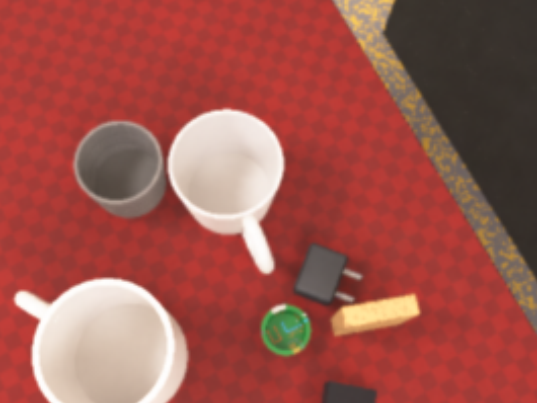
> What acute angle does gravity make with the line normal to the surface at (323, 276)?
0°
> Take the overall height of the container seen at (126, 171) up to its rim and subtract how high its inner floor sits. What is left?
49 mm
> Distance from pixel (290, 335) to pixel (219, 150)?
159 mm
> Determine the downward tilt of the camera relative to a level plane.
74°
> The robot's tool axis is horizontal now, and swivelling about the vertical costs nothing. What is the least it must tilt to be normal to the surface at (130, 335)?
90°
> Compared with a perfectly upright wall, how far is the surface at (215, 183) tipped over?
90°
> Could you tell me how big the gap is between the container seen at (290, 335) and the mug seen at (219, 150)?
28 mm
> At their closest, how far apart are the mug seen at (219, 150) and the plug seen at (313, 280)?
22 mm
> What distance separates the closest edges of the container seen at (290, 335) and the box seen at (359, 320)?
19 mm
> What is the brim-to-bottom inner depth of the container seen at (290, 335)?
16 mm
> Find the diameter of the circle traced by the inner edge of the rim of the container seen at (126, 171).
61 mm
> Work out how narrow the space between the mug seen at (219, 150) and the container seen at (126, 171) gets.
10 mm
